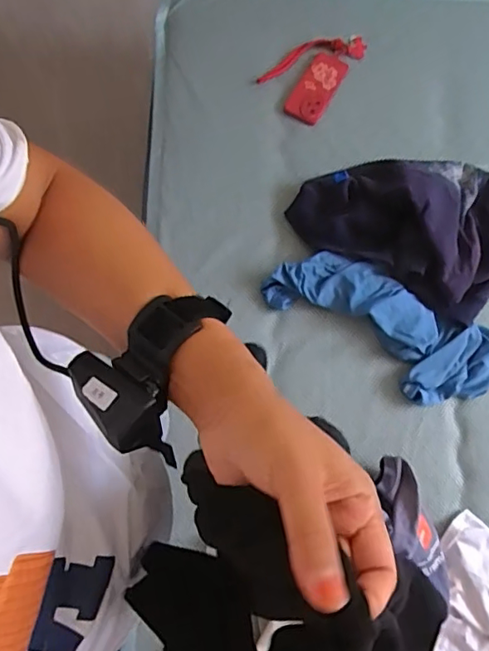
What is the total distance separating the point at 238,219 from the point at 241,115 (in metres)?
0.23

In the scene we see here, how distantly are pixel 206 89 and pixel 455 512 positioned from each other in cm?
94.2

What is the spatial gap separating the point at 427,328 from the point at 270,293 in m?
0.29

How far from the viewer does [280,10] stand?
1127mm

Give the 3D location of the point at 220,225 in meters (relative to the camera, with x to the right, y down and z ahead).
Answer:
(-0.048, -0.199, 1.064)

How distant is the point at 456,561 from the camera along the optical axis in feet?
2.89

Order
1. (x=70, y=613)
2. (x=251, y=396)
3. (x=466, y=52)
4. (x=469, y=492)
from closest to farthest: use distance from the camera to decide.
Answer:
(x=251, y=396), (x=70, y=613), (x=469, y=492), (x=466, y=52)

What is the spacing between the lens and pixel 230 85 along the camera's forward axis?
1.11 m

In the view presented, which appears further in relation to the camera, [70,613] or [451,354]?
[451,354]

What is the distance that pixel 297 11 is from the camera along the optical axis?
3.706 feet

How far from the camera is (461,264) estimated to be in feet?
3.12

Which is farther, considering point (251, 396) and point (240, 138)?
point (240, 138)

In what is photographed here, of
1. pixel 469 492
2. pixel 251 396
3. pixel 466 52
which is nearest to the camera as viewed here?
pixel 251 396

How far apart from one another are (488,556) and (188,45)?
111.4cm

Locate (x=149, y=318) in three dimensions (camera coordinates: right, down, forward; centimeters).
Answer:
(-5.7, -0.4, 32.2)

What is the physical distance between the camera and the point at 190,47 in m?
1.09

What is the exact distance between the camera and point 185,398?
12.54 inches

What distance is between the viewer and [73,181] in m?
0.35

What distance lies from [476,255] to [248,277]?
42.1cm

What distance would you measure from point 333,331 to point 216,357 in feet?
2.32

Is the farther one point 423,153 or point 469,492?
point 423,153

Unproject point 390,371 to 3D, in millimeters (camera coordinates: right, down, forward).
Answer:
(268, 85, 975)

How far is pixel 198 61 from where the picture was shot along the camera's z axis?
3.582 feet
